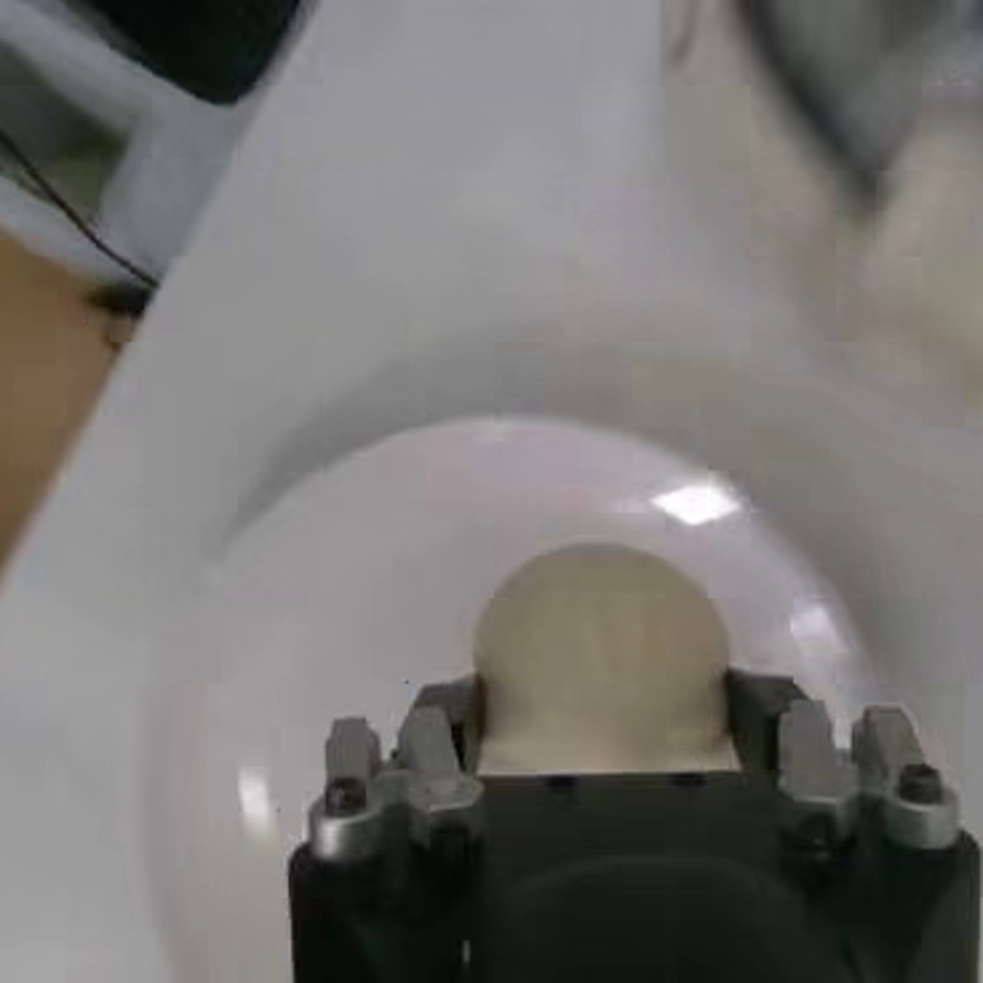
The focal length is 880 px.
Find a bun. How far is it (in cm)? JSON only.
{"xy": [602, 655], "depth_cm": 22.4}
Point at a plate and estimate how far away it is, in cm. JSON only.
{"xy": [313, 695], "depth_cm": 37.9}
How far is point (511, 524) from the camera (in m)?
0.38
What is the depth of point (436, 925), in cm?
12.6
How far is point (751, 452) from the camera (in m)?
0.40
